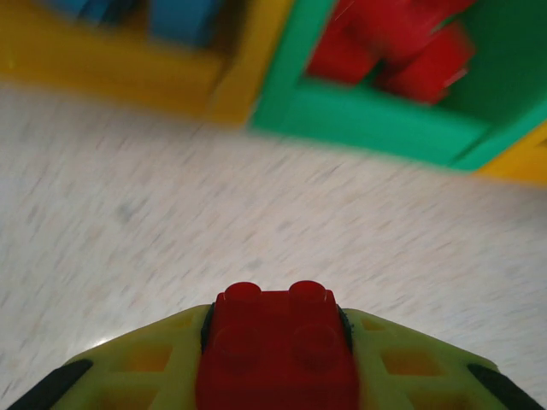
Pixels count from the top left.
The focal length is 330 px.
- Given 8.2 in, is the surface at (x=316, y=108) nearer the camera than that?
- Yes
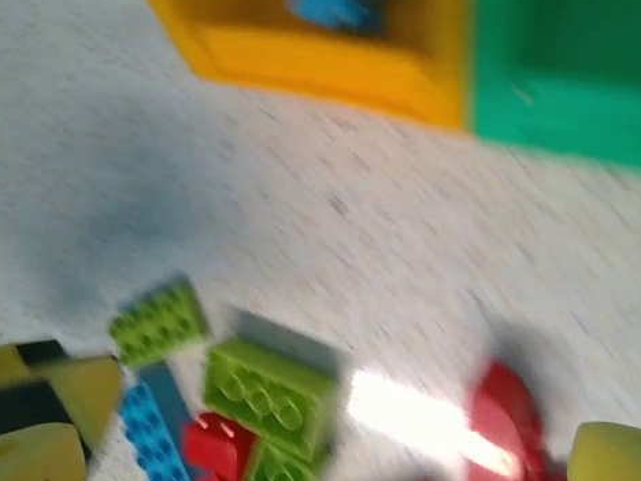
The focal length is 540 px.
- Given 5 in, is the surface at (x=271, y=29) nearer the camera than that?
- No
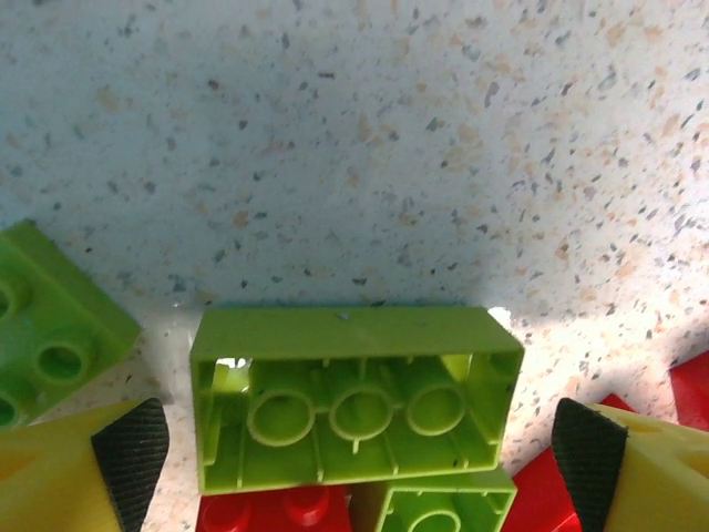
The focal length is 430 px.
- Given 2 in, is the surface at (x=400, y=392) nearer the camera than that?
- No
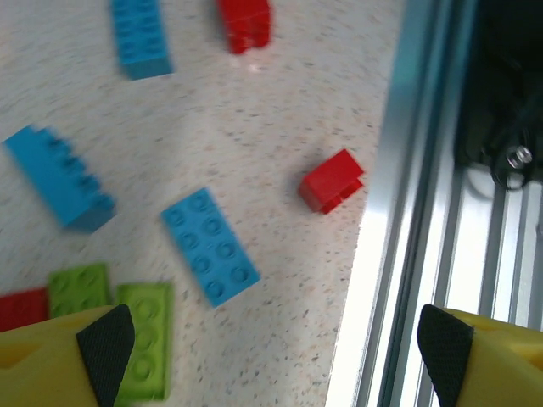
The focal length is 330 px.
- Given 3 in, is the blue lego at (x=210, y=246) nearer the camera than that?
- No
